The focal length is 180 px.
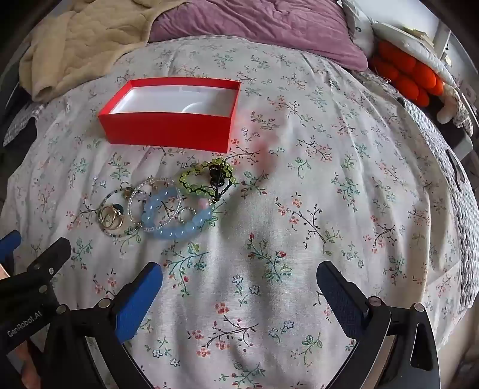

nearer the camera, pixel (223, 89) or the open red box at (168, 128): open red box at (168, 128)
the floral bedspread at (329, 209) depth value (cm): 19.9
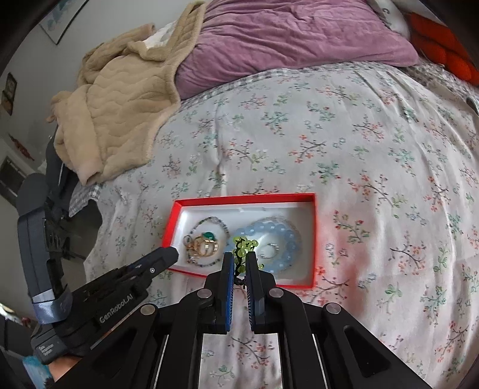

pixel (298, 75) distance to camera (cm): 31.4
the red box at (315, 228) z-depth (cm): 16.3
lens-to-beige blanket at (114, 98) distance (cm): 49.3
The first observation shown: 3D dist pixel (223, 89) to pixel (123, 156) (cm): 16.5
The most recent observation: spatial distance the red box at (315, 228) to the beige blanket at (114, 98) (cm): 78.8
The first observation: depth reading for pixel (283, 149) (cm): 22.7
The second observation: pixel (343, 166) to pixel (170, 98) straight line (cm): 51.6
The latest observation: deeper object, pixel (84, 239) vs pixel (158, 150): pixel (84, 239)
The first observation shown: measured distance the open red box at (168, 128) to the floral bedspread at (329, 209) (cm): 21.1
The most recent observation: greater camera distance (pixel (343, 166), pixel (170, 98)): pixel (170, 98)
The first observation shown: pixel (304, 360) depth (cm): 12.1
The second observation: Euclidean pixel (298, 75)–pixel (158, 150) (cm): 36.7
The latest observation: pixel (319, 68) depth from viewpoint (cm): 32.4
